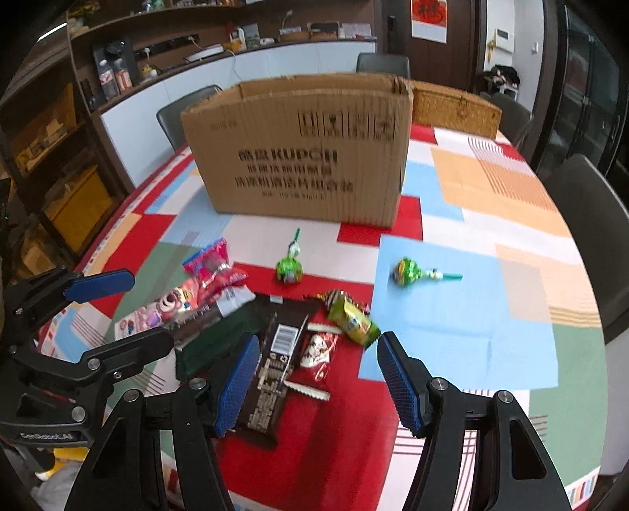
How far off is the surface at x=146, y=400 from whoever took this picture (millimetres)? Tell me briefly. The surface at x=146, y=400 appears at a camera distance of 64mm.
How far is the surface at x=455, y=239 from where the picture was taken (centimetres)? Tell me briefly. The surface at x=455, y=239 sits 25.0cm from the camera.
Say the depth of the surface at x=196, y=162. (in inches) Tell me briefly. The z-distance from the camera to the surface at x=196, y=162 is 9.3in.
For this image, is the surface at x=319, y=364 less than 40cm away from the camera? Yes
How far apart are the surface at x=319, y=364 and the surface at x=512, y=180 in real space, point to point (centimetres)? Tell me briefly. From the surface at x=319, y=364 to the surface at x=512, y=180 it is 46.8cm.
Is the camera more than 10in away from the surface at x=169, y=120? Yes
